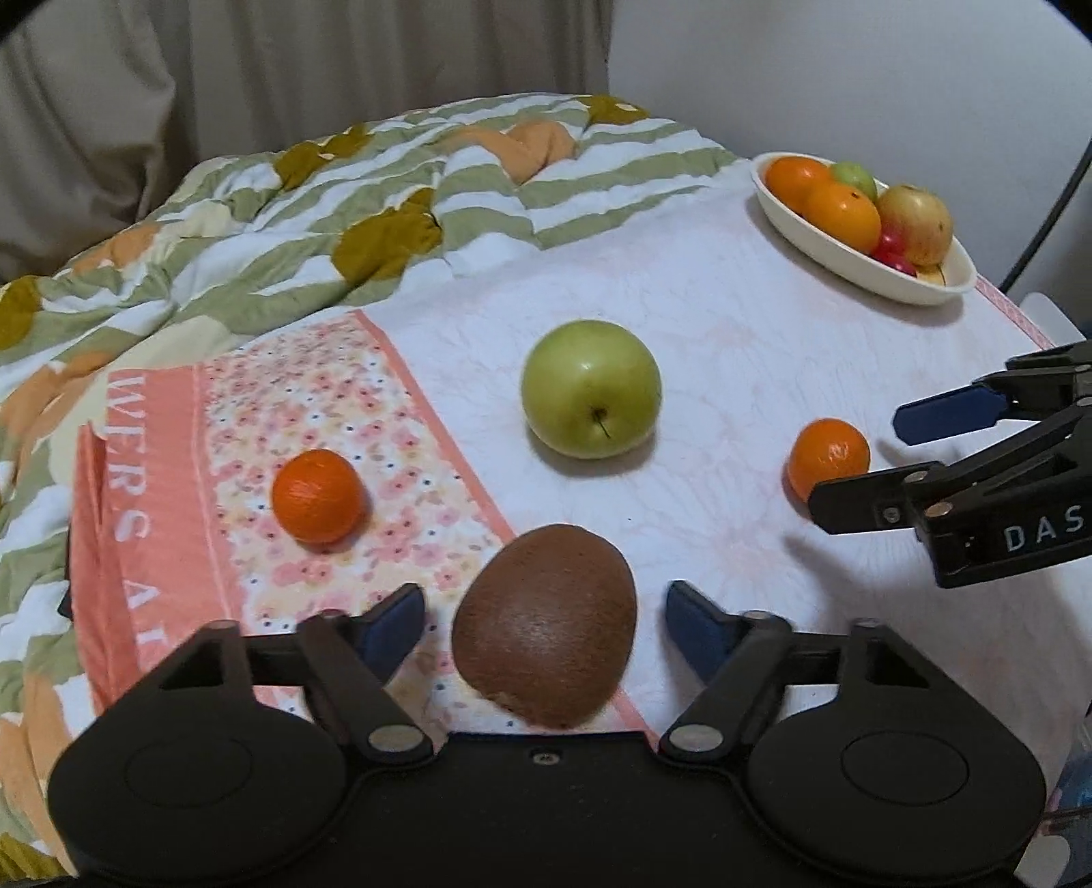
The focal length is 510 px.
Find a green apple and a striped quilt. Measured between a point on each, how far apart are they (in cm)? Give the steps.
Green apple: at (589, 386), depth: about 17.5 cm
Striped quilt: at (366, 214), depth: about 65.5 cm
Offset across the image: about 45.8 cm
Depth offset = 65.5 - 17.5 = 48.0 cm
Straight-line distance = sqrt(offset across the image^2 + depth offset^2) = sqrt(45.8^2 + 48.0^2) = 66.3 cm
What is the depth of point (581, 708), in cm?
13.1
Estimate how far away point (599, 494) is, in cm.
20.0
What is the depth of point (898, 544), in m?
0.186
